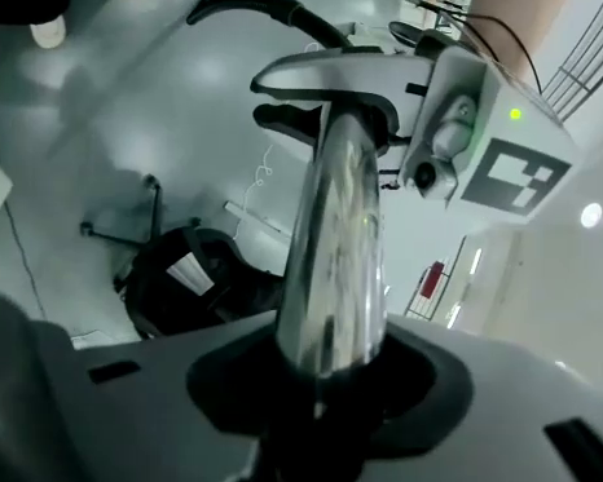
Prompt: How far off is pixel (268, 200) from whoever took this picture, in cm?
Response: 195.6 centimetres.

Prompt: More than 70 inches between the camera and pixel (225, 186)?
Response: Nope.

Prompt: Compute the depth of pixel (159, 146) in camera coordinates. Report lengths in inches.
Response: 32.8 inches.

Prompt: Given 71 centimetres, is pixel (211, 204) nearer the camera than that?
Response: Nope.

